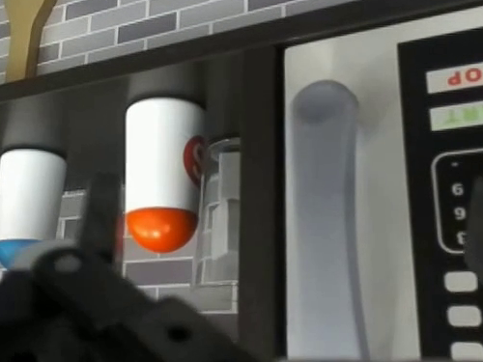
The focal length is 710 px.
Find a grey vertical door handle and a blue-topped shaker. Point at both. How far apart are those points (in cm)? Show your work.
Grey vertical door handle: at (326, 203), depth ≈ 19.2 cm
Blue-topped shaker: at (31, 189), depth ≈ 35.0 cm
Difference in the image plane ≈ 11.1 cm
Depth difference = 35.0 − 19.2 = 15.8 cm
Total distance = √(difference in the image plane² + depth difference²) = √(11.1² + 15.8²) = 19.3 cm
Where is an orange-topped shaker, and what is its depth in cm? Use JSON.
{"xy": [163, 156], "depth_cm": 28.2}
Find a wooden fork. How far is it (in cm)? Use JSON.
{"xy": [31, 11], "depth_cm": 49.3}
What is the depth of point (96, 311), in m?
0.104
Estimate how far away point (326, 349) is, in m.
0.181
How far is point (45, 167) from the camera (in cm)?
35.5
